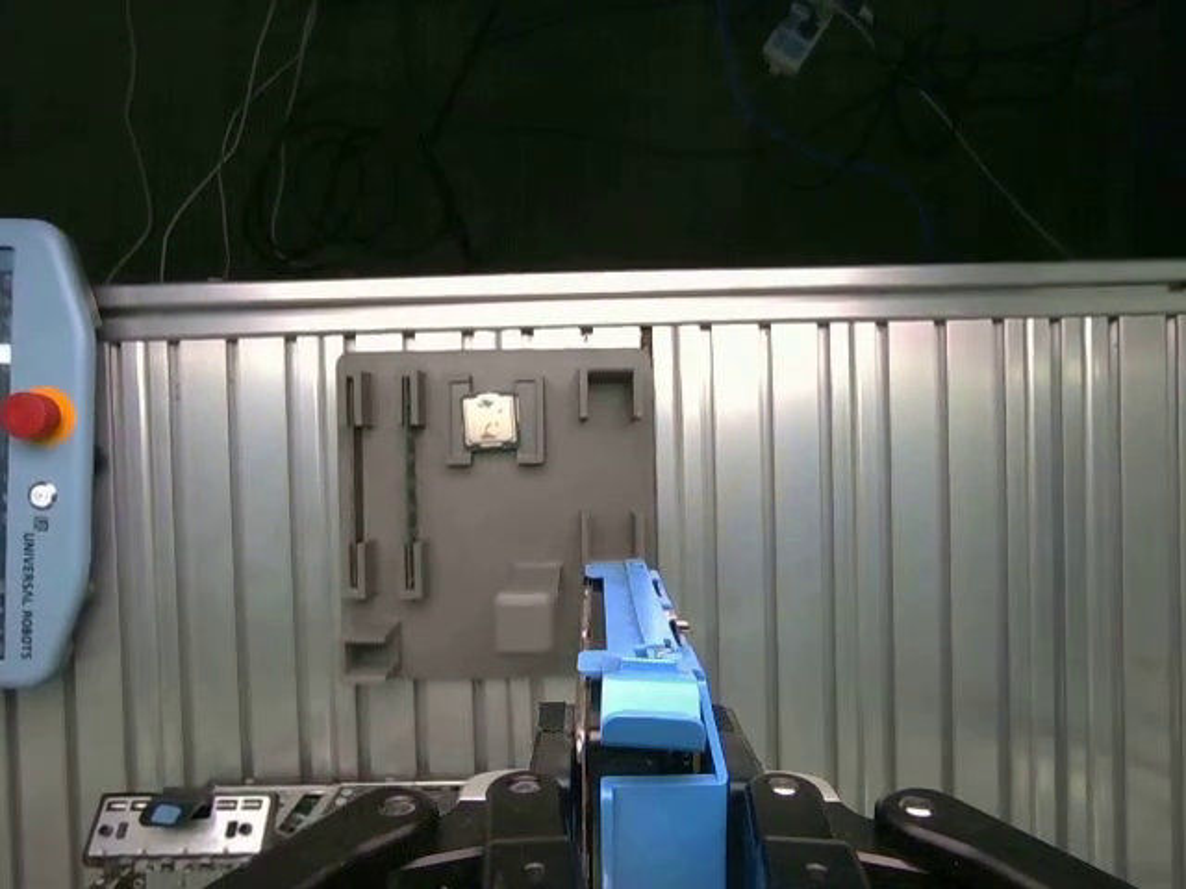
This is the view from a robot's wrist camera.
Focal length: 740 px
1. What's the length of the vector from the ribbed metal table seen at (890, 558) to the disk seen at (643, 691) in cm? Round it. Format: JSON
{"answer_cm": 42}
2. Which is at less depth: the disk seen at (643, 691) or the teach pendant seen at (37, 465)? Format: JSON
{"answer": "disk"}
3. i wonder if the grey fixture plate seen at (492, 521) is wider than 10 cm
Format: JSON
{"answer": true}
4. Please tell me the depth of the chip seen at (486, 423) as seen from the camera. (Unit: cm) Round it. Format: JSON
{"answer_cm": 47}
